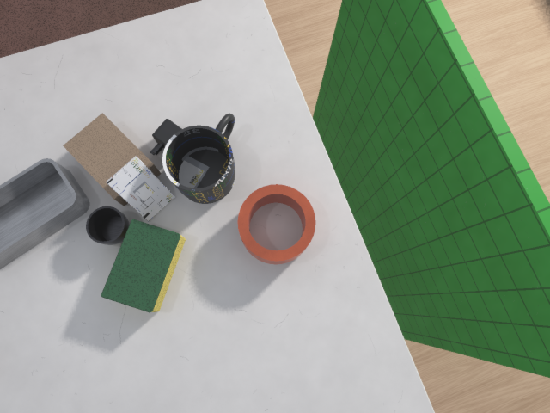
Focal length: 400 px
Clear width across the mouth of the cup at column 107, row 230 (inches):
2 in
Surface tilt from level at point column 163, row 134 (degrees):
0 degrees
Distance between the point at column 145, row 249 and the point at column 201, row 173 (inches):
5 in
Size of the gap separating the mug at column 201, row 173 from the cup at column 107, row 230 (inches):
3 in
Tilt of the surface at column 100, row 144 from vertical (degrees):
90 degrees
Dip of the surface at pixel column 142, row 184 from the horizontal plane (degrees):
46 degrees
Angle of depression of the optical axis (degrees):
76 degrees
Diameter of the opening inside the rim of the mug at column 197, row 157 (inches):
3 in
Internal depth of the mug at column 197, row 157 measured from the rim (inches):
3 in
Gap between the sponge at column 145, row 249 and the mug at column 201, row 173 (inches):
2 in
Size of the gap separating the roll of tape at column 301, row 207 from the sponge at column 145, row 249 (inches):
3 in
